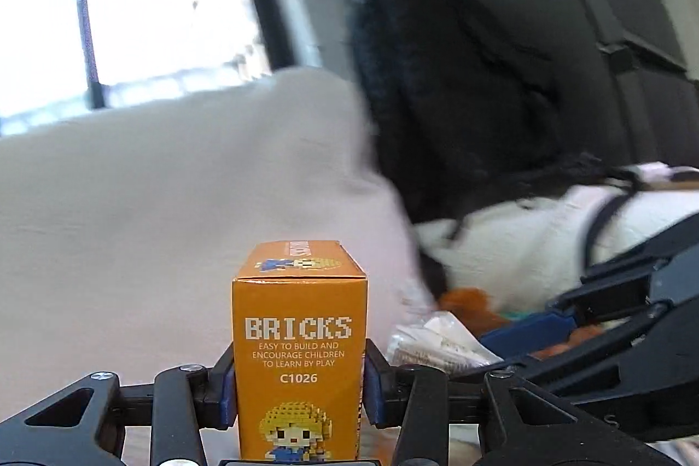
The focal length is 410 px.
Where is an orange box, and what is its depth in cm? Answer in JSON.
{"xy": [298, 350], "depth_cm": 10.9}
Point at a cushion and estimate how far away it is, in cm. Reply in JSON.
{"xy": [63, 237], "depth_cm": 42.5}
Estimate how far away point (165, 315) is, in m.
0.44
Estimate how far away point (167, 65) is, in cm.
135.6
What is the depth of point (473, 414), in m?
0.09
